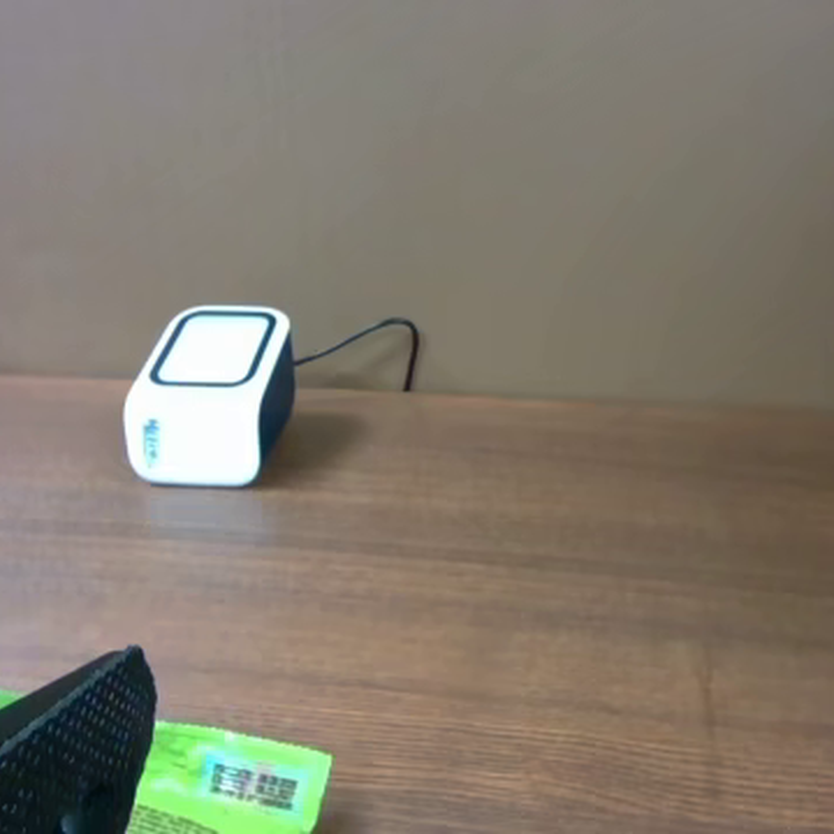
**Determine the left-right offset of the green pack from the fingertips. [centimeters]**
10.2 centimetres to the left.

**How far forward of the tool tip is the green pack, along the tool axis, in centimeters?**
Approximately 11.5 centimetres.

